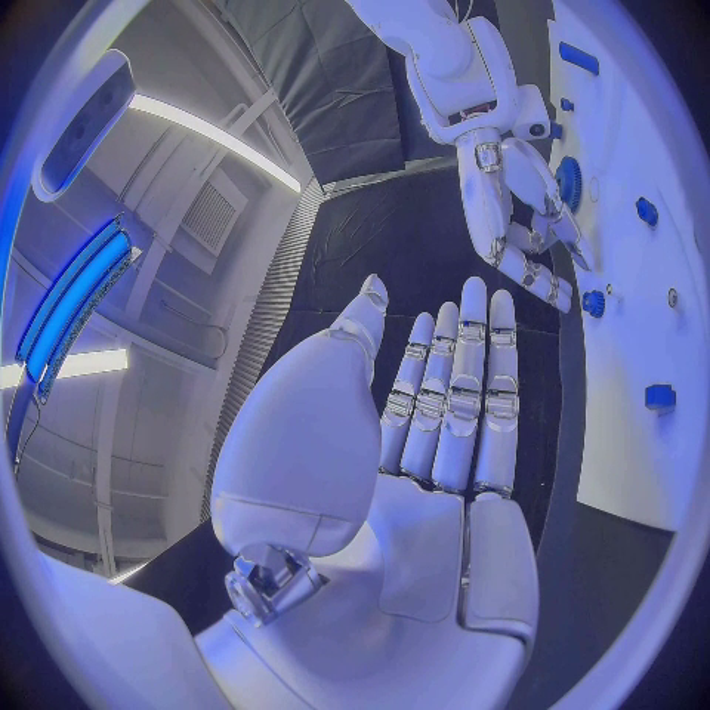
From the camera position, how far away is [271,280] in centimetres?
148.1

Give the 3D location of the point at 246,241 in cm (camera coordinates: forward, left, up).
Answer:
(170.5, 112.3, 91.0)

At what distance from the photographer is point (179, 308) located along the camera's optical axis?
4.457 ft

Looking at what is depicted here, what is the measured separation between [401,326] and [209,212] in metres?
2.026

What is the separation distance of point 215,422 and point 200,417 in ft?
0.501

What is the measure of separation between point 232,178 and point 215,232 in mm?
541

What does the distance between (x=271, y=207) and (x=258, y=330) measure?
4.042ft

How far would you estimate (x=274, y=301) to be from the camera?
4.492 feet

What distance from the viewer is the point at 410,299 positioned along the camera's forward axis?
2.752 ft

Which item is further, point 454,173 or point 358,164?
point 358,164

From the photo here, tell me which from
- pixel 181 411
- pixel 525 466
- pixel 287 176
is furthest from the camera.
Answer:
pixel 287 176

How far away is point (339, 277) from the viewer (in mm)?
1078

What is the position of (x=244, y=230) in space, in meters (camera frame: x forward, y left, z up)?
(1.705, 1.159, 1.024)

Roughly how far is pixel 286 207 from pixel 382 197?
1.286 meters

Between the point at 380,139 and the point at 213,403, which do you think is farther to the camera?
the point at 213,403

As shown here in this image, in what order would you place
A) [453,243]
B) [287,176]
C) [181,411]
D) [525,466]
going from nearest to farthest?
[525,466] → [453,243] → [181,411] → [287,176]

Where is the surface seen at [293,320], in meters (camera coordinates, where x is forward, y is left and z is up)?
(1.174, 0.396, 0.173)

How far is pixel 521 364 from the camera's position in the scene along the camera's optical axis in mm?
583

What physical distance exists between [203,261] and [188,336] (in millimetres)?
585

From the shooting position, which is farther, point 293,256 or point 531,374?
point 293,256

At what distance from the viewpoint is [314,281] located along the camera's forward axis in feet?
3.861

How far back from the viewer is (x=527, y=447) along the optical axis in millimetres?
516

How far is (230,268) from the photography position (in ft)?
5.331
